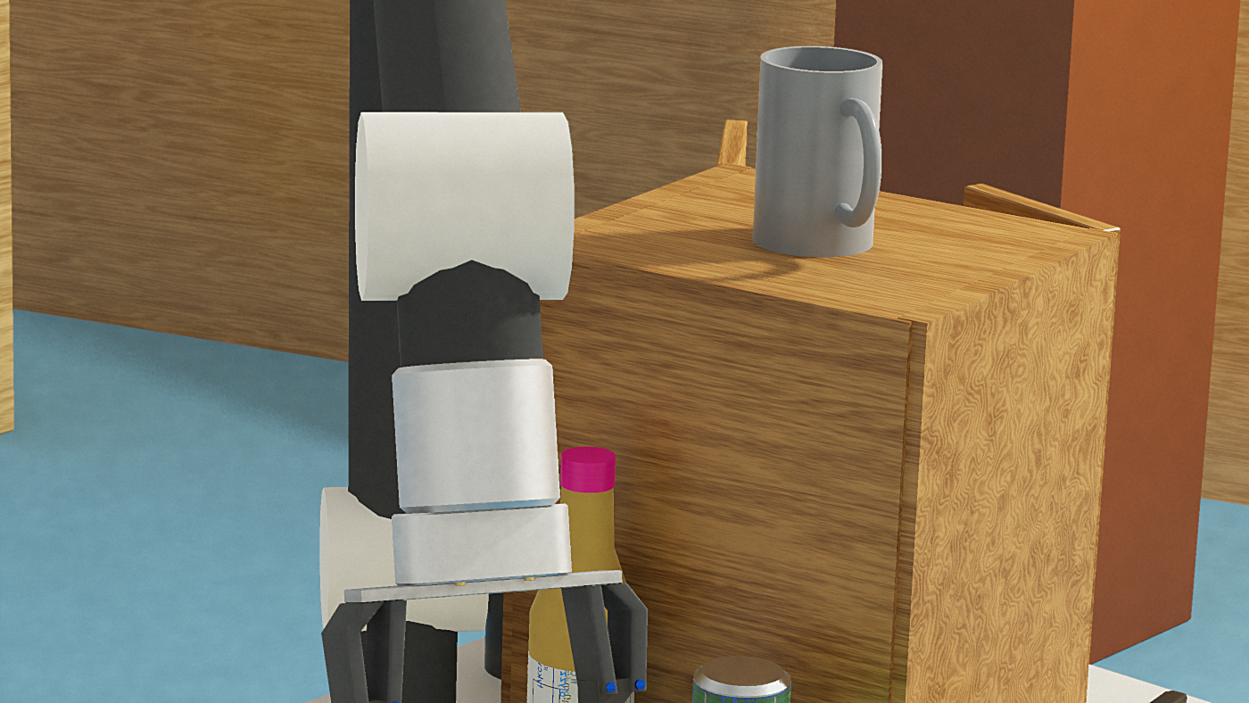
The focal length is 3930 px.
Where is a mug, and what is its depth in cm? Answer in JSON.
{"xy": [817, 151], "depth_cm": 218.4}
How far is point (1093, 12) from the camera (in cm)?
429.3
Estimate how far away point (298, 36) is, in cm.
555.2
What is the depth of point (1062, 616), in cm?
230.6
